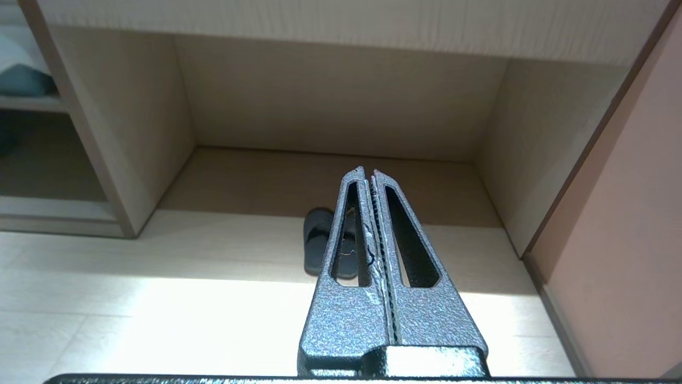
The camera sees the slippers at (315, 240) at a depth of 1.024 metres.
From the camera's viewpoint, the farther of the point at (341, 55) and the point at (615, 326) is the point at (341, 55).
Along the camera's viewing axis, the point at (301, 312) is 0.871 metres out.
